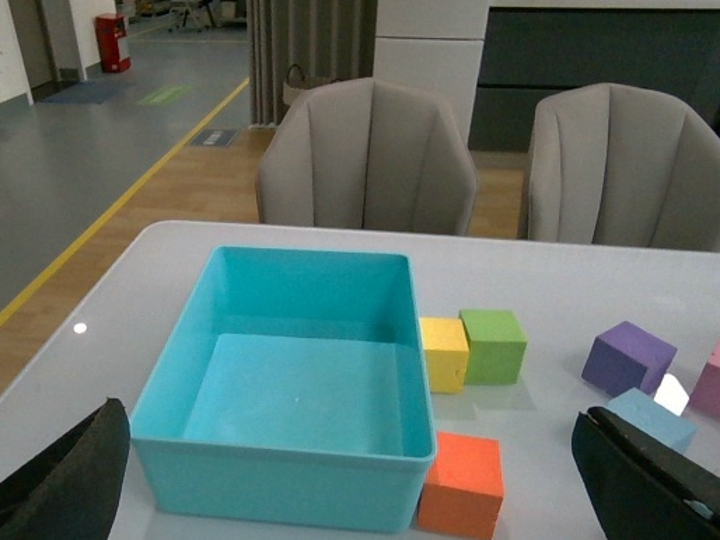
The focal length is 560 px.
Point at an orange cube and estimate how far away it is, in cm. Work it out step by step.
Pixel: (464, 481)
Opposite edges: (454, 535), (472, 437)
Apparent span = √((472 − 454)² + (535 − 437)²) = 100 px
Actual span ≈ 8.1 cm
Distance from the camera = focal length × actual span / apparent span = 560 × 8.1 / 100 = 45.4 cm
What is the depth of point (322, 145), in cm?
101.1
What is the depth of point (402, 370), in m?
0.603
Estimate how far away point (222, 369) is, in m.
0.646
